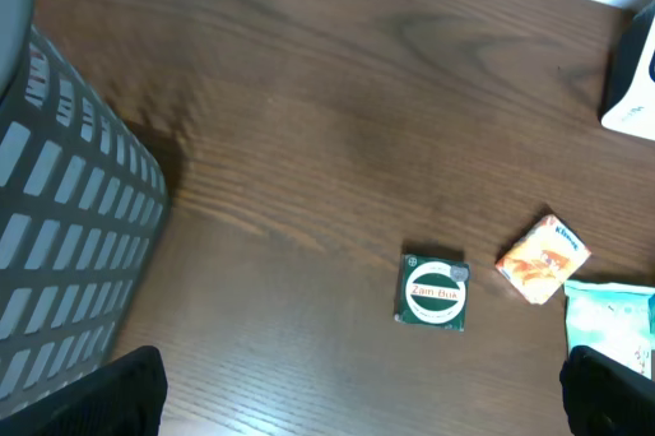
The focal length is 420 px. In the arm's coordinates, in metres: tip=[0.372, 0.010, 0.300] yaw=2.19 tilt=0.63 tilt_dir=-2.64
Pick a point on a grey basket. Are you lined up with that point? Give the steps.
Grey basket: pixel (57, 193)
Where the gripper would land if lowered vertically: (330, 312)
Error right in the image ≈ -0.145 m
Error up in the image ≈ 0.067 m
Image right, in the arm's axes = (cos(yaw), sin(yaw)) = (cos(2.19), sin(2.19)) = (-0.580, 0.814)
Image up, in the arm's axes = (-sin(yaw), cos(yaw)) = (-0.814, -0.580)
Move = error right * image right + error up * image up = -0.145 * (-0.580, 0.814) + 0.067 * (-0.814, -0.580) = (0.030, -0.157) m
Goal = tip + move = (0.372, 0.010) + (0.030, -0.157) = (0.402, -0.147) m
Length of the move = sqrt(0.030^2 + (-0.157)^2) = 0.160 m
Lined up (within 0.02 m)? 0.160 >= 0.02, so no
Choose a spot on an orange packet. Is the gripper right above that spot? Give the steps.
Orange packet: pixel (548, 255)
Where the gripper would land if lowered vertically: (330, 312)
Error right in the image ≈ 0.203 m
Error up in the image ≈ 0.054 m
Image right, in the arm's axes = (cos(yaw), sin(yaw)) = (cos(2.19), sin(2.19)) = (-0.580, 0.814)
Image up, in the arm's axes = (-sin(yaw), cos(yaw)) = (-0.814, -0.580)
Move = error right * image right + error up * image up = 0.203 * (-0.580, 0.814) + 0.054 * (-0.814, -0.580) = (-0.162, 0.134) m
Goal = tip + move = (0.372, 0.010) + (-0.162, 0.134) = (0.210, 0.144) m
Length of the move = sqrt((-0.162)^2 + 0.134^2) = 0.210 m
Lined up (within 0.02 m)? 0.210 >= 0.02, so no
